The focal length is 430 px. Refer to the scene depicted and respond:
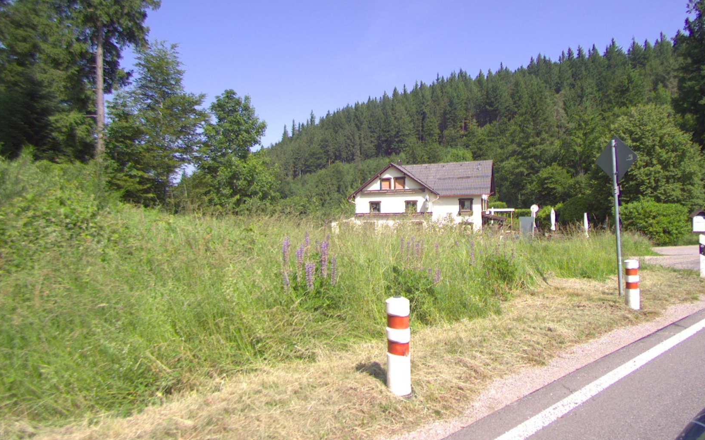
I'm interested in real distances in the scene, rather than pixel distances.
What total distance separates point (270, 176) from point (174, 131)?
9266mm

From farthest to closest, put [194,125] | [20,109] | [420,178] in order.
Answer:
1. [420,178]
2. [20,109]
3. [194,125]

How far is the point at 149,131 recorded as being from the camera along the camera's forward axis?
24485mm

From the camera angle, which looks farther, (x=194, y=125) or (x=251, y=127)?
(x=251, y=127)

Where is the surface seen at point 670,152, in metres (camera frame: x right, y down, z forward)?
(28.01, -5.72, 36.78)

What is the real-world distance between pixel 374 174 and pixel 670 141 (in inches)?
1142

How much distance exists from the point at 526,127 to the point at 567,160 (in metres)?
9.18

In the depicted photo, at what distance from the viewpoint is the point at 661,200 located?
37329 millimetres

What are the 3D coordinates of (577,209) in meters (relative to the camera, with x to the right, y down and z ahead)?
(23.52, -1.10, 43.96)

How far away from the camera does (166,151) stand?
2447 cm

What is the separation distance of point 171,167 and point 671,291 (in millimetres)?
24342

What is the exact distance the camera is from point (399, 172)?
49492mm

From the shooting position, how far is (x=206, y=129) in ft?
111

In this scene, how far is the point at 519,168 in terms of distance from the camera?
72769 millimetres

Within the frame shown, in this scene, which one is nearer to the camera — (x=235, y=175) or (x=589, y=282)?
(x=589, y=282)

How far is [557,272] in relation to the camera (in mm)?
9099

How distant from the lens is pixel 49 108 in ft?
103

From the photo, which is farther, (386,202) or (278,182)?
(386,202)

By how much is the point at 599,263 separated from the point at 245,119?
1238 inches

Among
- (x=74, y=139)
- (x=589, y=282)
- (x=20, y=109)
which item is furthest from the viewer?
(x=20, y=109)

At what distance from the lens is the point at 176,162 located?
26226 millimetres

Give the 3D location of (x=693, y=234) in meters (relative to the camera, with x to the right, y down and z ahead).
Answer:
(26.73, 1.11, 32.77)

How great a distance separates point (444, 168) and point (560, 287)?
43.0 meters
